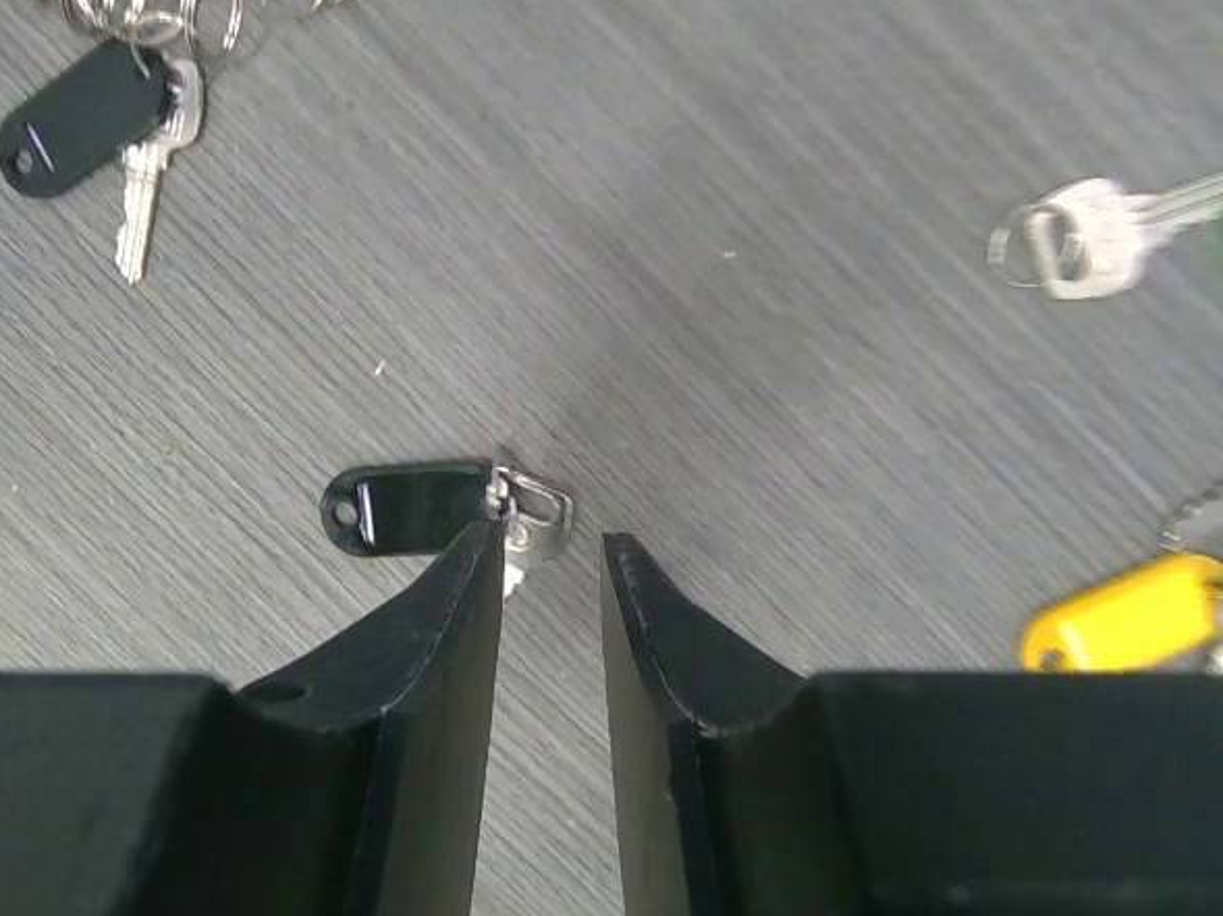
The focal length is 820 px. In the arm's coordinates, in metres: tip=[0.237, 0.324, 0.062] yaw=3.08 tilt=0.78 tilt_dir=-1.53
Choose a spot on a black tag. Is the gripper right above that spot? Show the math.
Black tag: at (113, 96)
Going straight down, the gripper lands at: (567, 510)
Offset right in the image ≈ -0.105 m
Offset up in the image ≈ 0.095 m
Image right, in the arm's axes = (cos(yaw), sin(yaw)) = (cos(3.08), sin(3.08)) = (-0.998, 0.062)
Image up, in the arm's axes = (-sin(yaw), cos(yaw)) = (-0.062, -0.998)
Move = offset right * image right + offset up * image up = -0.105 * (-0.998, 0.062) + 0.095 * (-0.062, -0.998) = (0.099, -0.101) m
New position = tip + move = (0.237, 0.324) + (0.099, -0.101) = (0.336, 0.223) m
Length of the move = sqrt(0.099^2 + (-0.101)^2) = 0.141 m
Lined up (within 0.02 m)? 0.141 >= 0.02, so no
